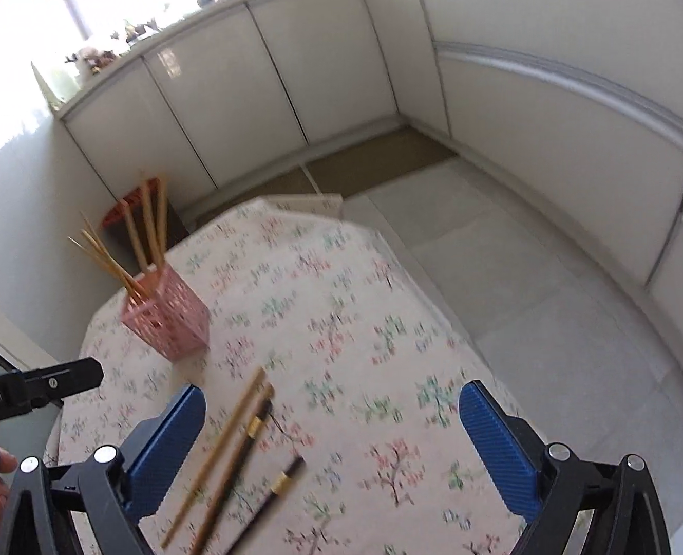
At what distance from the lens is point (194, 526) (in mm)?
212

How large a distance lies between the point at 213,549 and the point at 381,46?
1401 mm

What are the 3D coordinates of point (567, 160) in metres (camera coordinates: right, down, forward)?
(0.453, -0.244, 0.484)

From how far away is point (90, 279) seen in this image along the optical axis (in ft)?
2.46

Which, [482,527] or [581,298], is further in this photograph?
[581,298]

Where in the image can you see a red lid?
(115, 215)

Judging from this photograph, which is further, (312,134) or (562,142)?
(312,134)

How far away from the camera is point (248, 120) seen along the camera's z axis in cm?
104.1

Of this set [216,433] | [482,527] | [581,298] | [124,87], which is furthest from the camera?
[124,87]

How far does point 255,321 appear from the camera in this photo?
1.223 ft

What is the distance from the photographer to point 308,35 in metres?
0.88

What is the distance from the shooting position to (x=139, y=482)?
0.185 ft

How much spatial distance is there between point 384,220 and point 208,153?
28.89 inches

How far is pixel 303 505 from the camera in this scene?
0.21m

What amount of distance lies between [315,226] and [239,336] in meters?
0.20

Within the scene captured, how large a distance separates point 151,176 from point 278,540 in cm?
125.8

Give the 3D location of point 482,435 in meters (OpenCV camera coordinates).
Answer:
(0.047, 0.051, 0.088)

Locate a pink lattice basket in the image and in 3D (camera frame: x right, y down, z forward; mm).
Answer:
(169, 319), at (-198, 46, 325)

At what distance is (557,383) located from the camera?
433mm

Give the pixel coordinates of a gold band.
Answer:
(255, 424)
